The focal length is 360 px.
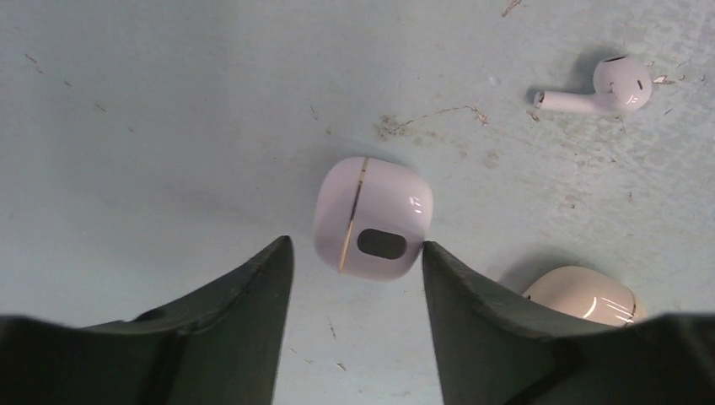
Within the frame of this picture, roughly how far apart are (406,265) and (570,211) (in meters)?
0.07

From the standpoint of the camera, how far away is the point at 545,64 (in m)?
0.12

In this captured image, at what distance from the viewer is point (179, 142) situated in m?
0.16

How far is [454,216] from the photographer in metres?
0.15

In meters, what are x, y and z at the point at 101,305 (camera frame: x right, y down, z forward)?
(-0.166, 0.065, 0.230)

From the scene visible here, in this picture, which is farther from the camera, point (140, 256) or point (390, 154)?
point (140, 256)

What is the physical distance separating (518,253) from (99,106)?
194 mm

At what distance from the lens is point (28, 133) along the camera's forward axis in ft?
0.56

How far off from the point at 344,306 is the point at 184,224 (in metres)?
0.09

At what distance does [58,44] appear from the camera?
0.14 meters

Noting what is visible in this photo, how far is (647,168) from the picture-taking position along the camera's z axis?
0.13 m

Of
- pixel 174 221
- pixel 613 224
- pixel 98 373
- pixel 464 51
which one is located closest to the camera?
pixel 98 373

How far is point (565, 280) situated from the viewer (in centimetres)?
14.7

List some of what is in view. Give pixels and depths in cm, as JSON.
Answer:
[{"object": "white stemmed earbud", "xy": [603, 87], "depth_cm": 11.2}, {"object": "closed pale case", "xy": [372, 218], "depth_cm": 13.3}]

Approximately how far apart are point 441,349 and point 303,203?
0.09m

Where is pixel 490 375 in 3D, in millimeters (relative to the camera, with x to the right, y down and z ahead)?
(25, 34, 70)

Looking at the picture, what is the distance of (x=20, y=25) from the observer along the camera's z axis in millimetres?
144

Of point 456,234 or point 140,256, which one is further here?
point 140,256
